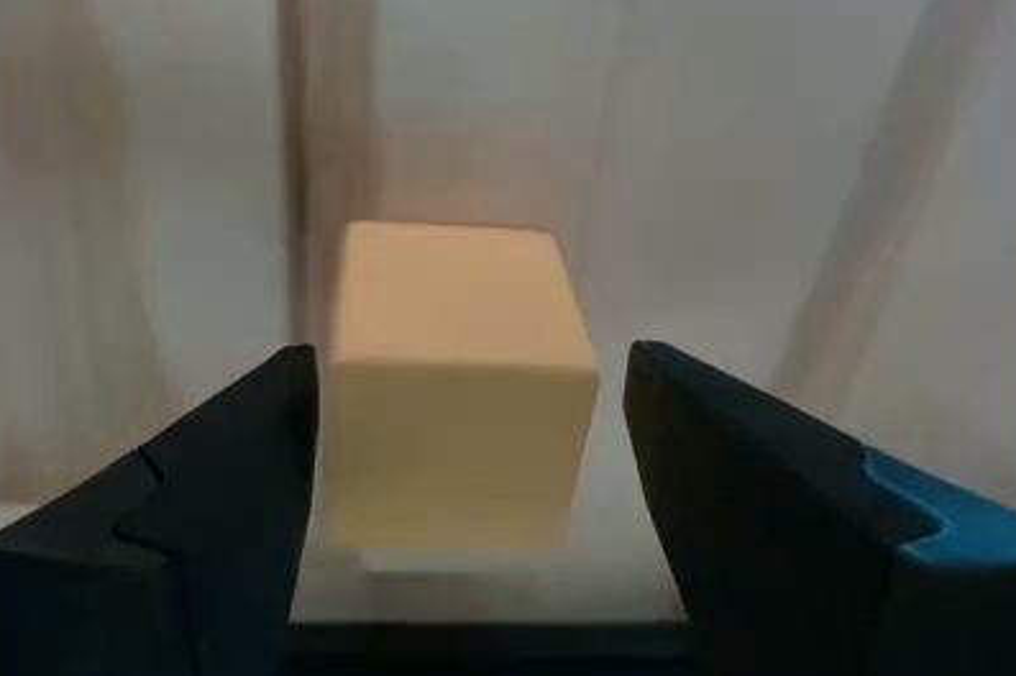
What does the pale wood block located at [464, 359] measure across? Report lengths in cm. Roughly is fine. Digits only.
3

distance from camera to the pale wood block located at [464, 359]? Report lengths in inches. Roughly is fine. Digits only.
4

